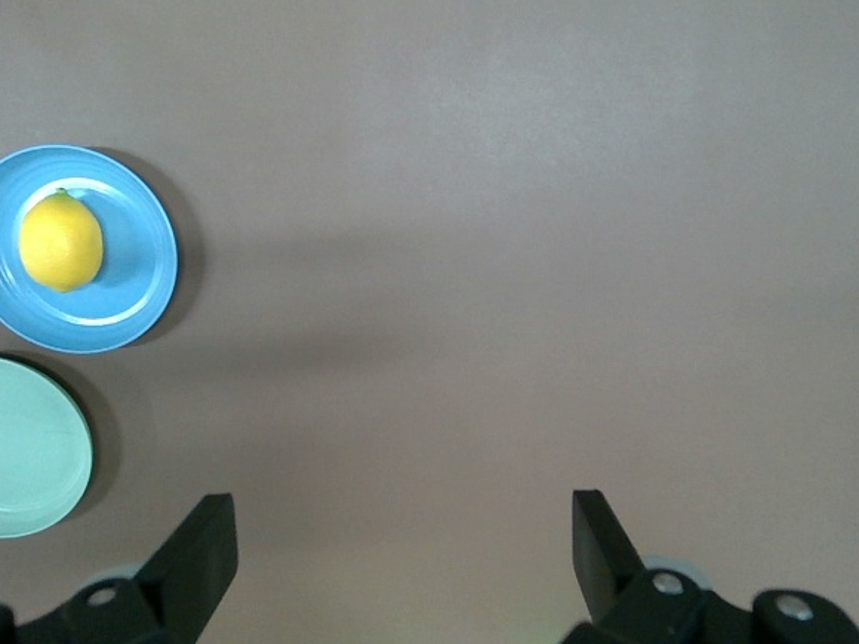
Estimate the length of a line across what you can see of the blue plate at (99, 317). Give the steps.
Actual span ≈ 19.7 cm
Edge pixels: (71, 147), (71, 351)
Span in pixels = 351 − 147 = 204 px
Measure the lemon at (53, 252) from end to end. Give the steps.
Actual span ≈ 7.5 cm
Edge pixels: (30, 276), (93, 213)
Span in pixels = √((93 − 30)² + (276 − 213)²) = 89 px
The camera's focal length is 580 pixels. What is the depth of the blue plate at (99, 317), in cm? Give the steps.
Depth = focal length × actual span / span in pixels = 580 × 19.7 / 204 = 56.0 cm
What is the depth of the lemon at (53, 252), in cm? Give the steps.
Depth = focal length × actual span / span in pixels = 580 × 7.5 / 89 = 48.9 cm
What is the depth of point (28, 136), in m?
0.54
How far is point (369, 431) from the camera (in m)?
0.60
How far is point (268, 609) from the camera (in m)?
0.64
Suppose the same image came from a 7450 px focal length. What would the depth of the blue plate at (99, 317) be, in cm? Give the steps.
Depth = focal length × actual span / span in pixels = 7450 × 19.7 / 204 = 719.4 cm
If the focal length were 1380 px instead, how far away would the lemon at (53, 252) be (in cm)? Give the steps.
Depth = focal length × actual span / span in pixels = 1380 × 7.5 / 89 = 116.3 cm
